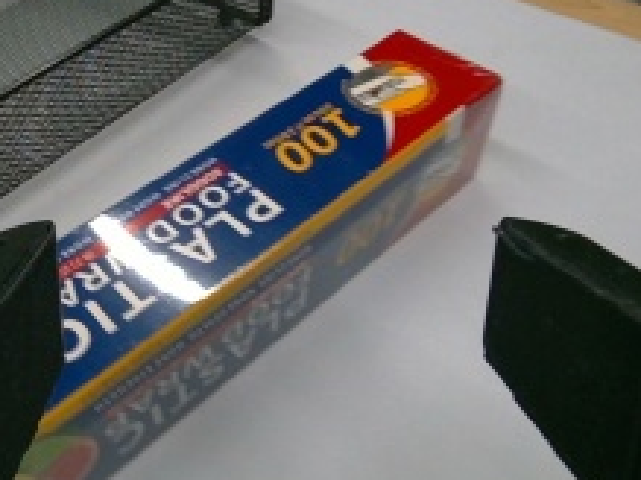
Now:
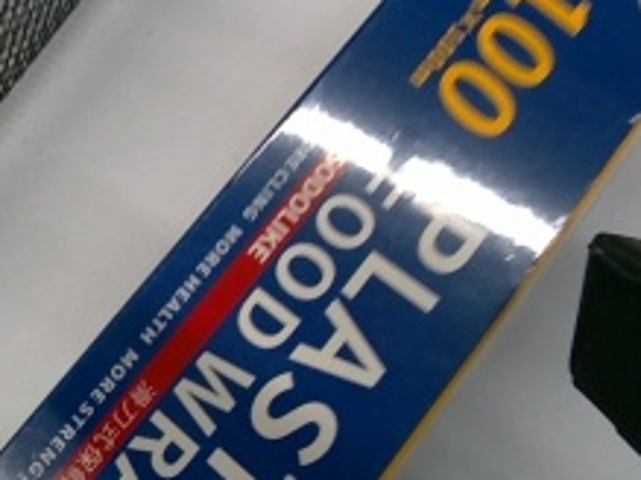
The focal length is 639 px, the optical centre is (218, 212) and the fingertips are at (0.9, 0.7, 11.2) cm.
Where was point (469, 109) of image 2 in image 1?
[289, 160]
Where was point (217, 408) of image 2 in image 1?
[125, 264]
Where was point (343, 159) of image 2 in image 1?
[220, 173]
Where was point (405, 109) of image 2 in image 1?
[257, 157]
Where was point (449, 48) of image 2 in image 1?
[286, 135]
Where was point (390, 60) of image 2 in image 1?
[254, 137]
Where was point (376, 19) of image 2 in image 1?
[252, 122]
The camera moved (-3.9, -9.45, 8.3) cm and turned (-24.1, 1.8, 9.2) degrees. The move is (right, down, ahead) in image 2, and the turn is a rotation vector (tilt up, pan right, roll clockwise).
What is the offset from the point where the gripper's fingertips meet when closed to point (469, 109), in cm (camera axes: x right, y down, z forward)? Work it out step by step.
Same point in image 1: (289, 160)
Lens distortion: small
With the camera's turn undone = (289, 160) rotated by (24.1, -1.8, -9.2) degrees = (243, -148)
Parallax in y = -148 - 109 = -257 px
Pixels from centre = -148 - 212 = -360 px
Depth = (focal length * move down - pixels from centre * move ahead) / parallax = (639 * (-9.45) - (-360) * 8.3) / (-257) = (-6038.55 - (-2988)) / (-257) = -3050.55 / (-257) = 11.9 cm
Right of the camera = (x - centre x) * depth / focal length = (469 - 218) * 11.9 / 639 = 4.7 cm
Down from the camera = (y - centre y) * depth / focal length = (109 - 212) * 11.9 / 639 = -1.9 cm
From the fingertips = (right, down, depth) - fingertips = (4.7, -1.9, 11.9) - (0.9, 0.7, 11.2) = (3.8, -2.6, 0.7) cm
Between the fingers? no
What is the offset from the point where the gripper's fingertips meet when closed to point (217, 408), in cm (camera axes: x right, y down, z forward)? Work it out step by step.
Same point in image 1: (125, 264)
Lens distortion: small
With the camera's turn undone = (125, 264) rotated by (24.1, -1.8, -9.2) degrees = (86, 5)
Parallax in y = 5 - 408 = -403 px
Pixels from centre = 5 - 212 = -207 px
Depth = (focal length * move down - pixels from centre * move ahead) / parallax = (639 * (-9.45) - (-207) * 8.3) / (-403) = (-6038.55 - (-1718.1)) / (-403) = -4320.45 / (-403) = 10.7 cm
Right of the camera = (x - centre x) * depth / focal length = (217 - 218) * 10.7 / 639 = 0.0 cm
Down from the camera = (y - centre y) * depth / focal length = (408 - 212) * 10.7 / 639 = 3.3 cm
From the fingertips = (right, down, depth) - fingertips = (0.0, 3.3, 10.7) - (0.9, 0.7, 11.2) = (-0.9, 2.6, -0.5) cm
Between the fingers? no
